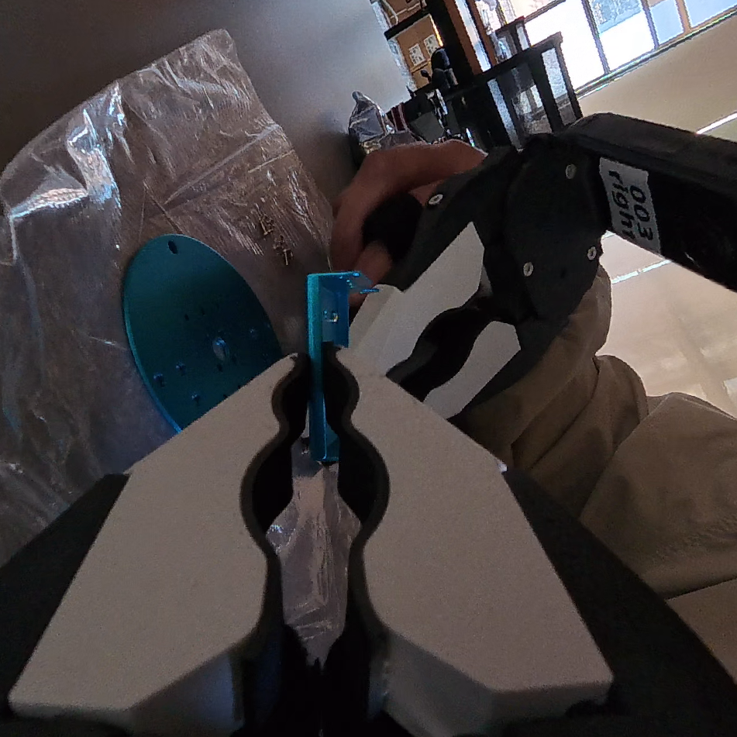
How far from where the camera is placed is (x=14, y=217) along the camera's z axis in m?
0.146

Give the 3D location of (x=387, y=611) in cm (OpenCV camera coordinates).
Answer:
(0.2, 2.9, 7.2)

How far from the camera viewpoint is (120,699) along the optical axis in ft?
0.196

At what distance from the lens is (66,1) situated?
0.198 meters

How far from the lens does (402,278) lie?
23.1 centimetres

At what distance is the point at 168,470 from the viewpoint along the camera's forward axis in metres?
0.093

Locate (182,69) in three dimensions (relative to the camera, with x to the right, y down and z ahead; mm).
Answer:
(-73, -114, 247)

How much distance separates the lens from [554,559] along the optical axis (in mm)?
81

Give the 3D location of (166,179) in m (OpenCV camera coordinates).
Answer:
(-0.069, -0.063, 0.213)

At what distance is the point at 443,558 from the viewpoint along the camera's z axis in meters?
0.080

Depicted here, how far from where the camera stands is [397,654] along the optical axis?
0.223 ft

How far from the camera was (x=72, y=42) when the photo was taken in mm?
194

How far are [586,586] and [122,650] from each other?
0.056 meters
